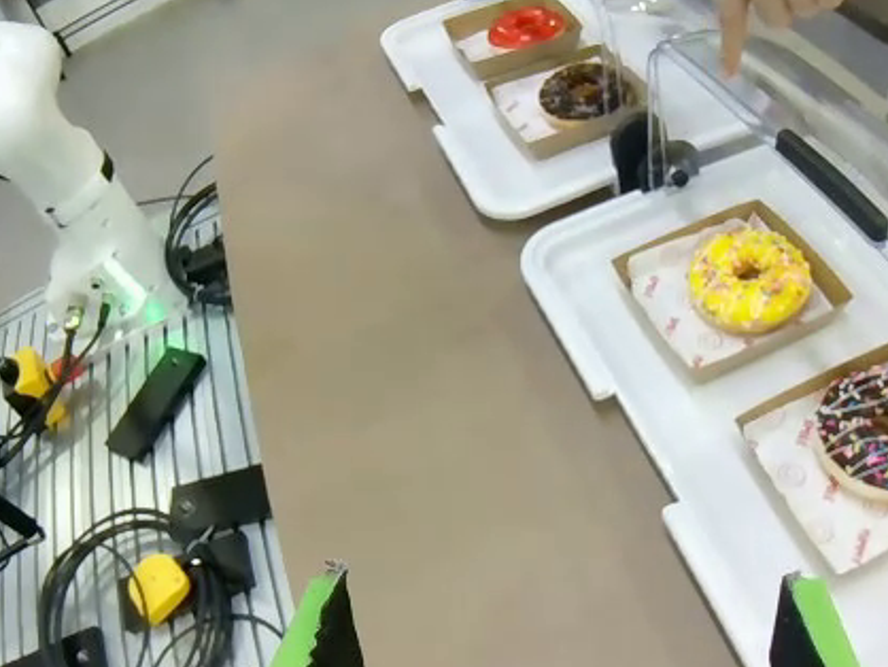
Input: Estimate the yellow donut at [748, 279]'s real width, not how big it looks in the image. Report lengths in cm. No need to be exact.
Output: Approximately 9 centimeters.
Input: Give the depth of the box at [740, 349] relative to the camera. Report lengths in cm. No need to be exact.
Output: The camera is 56 centimeters from the box at [740, 349].
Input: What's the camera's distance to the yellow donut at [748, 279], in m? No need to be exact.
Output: 0.59 meters or so.
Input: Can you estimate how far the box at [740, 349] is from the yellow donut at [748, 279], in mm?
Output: 64 millimeters
